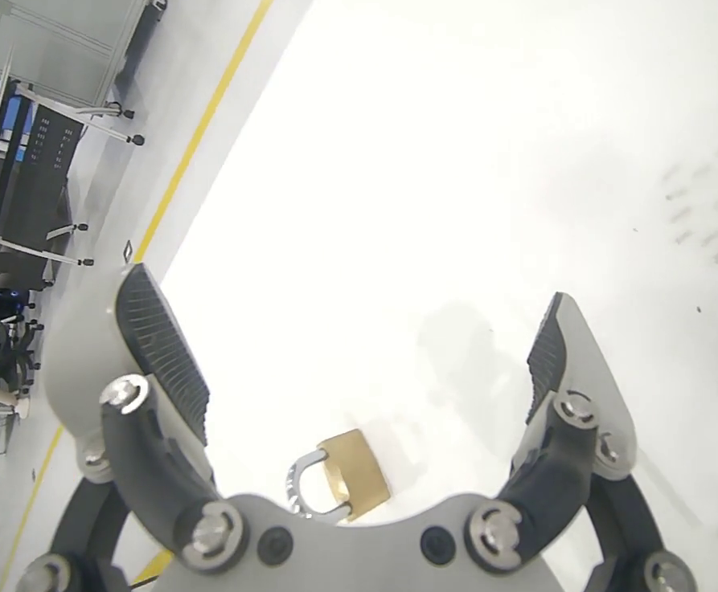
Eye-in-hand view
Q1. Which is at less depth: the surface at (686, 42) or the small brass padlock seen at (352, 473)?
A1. the surface at (686, 42)

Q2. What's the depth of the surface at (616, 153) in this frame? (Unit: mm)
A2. 163 millimetres

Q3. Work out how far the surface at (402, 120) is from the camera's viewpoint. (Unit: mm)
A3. 236 millimetres

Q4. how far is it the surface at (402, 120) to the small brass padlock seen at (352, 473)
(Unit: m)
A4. 0.214 metres

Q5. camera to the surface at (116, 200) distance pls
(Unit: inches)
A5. 98.9 inches

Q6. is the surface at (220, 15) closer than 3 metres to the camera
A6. yes

